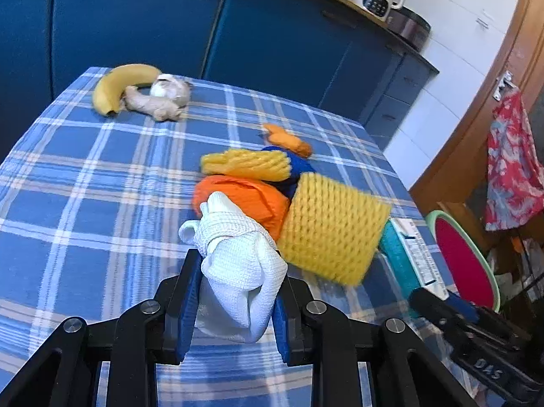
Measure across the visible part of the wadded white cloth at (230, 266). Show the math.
True size ≈ 2.9 cm
Endpoints: (202, 272), (281, 258)
Size in the image = sqrt((281 - 202)^2 + (272 - 258)^2) = 80 px
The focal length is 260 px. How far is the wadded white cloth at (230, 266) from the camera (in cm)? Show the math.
Depth = focal length * true size / size in the image = 260 * 2.9 / 80 = 9.4 cm
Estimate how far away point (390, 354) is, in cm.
5.0
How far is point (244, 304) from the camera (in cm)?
8.9
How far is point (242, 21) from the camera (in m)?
0.549
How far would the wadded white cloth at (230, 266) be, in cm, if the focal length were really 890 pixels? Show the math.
Depth = focal length * true size / size in the image = 890 * 2.9 / 80 = 32.3 cm
